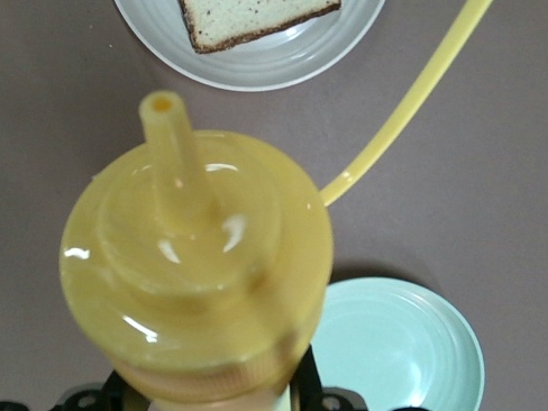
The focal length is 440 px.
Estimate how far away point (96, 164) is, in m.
0.34
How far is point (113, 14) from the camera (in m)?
0.32
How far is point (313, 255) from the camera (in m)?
0.10
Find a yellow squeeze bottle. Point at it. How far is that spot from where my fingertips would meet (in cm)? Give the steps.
Where the fingertips would meet: pixel (223, 365), depth: about 16.4 cm
Yellow squeeze bottle: pixel (195, 253), depth: about 9.6 cm
Ahead = object depth - fingertip depth = 9.6 - 16.4 = -6.8 cm
Right of the fingertips: about -0.2 cm
Down from the fingertips: about -5.0 cm
Straight-line distance = sqrt(ahead^2 + right^2 + down^2) = sqrt((-6.8)^2 + (-0.2)^2 + (-5.0)^2) = 8.4 cm
